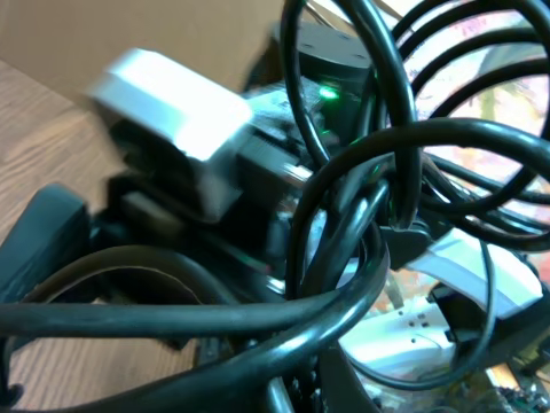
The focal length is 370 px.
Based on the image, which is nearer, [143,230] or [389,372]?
[143,230]

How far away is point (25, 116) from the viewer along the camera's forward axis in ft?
2.243

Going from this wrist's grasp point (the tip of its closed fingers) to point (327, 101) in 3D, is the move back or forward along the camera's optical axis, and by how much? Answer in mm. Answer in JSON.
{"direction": "forward", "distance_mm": 75}

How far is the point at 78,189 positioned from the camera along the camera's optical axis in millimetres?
640

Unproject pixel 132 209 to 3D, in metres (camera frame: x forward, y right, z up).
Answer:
(0.156, -0.058, -0.001)

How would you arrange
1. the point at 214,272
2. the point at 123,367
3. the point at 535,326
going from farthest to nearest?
the point at 123,367
the point at 535,326
the point at 214,272

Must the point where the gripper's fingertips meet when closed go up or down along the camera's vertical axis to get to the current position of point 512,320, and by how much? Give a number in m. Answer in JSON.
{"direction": "down", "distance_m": 0.078}

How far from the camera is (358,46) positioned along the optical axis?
184 mm

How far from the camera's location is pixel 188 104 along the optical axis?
0.334ft

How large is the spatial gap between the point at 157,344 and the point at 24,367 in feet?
0.508

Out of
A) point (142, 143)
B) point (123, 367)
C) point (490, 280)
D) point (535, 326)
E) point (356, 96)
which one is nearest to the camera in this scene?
point (142, 143)

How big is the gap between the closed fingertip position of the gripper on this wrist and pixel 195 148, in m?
0.056

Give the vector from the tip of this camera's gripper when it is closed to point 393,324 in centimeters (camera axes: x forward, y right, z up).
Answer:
(29.8, 12.2, -9.3)

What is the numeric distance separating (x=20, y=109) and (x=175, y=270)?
2.457 feet

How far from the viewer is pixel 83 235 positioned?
15.0 centimetres

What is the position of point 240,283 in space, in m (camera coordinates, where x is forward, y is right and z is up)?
(0.144, -0.013, -0.030)

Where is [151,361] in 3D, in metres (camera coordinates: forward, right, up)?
(0.509, -0.164, -0.207)

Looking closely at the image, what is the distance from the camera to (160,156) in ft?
0.360

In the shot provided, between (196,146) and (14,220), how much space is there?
55.1cm

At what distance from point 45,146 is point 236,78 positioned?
0.363 metres

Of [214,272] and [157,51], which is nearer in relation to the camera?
[214,272]

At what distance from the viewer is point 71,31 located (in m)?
0.716

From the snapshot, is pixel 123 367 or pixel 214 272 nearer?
pixel 214 272

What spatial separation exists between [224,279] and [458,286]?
9.52 inches

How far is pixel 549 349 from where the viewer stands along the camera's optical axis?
1162mm

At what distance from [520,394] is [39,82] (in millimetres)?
1519

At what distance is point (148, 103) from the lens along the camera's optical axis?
0.102m
